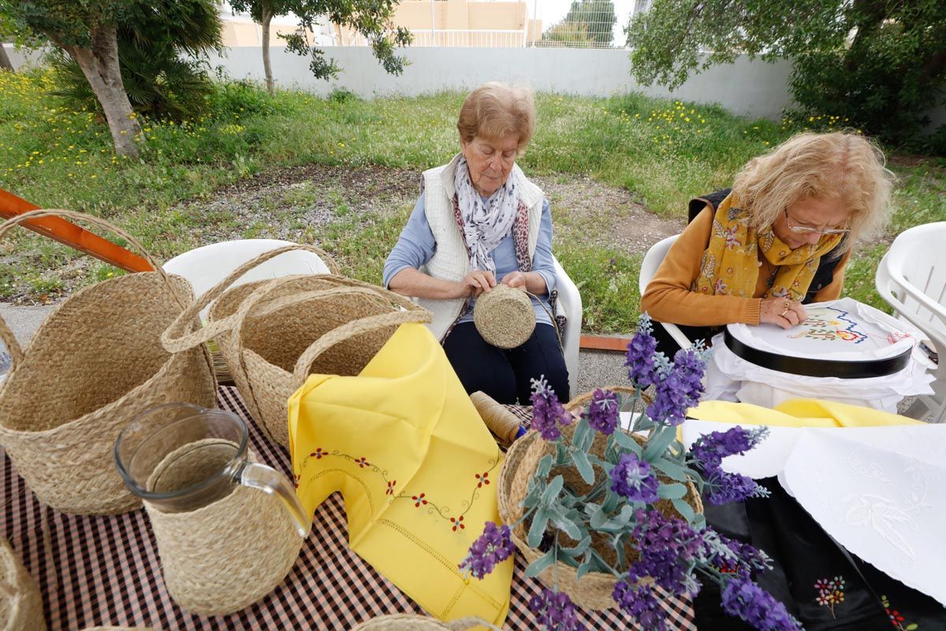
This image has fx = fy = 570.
What would the eyeglasses located at x=813, y=230 measure tip to tip?
1) 5 inches 2) 3 inches
1)
What's the distance from my viewpoint to the white embroidered cloth located at x=822, y=343?
1) 43 inches 2) 28 inches
1)
Depth-wise, the glass pitcher located at x=195, y=461 or the eyeglasses located at x=813, y=230: which comes first?
1) the glass pitcher 2) the eyeglasses
1)
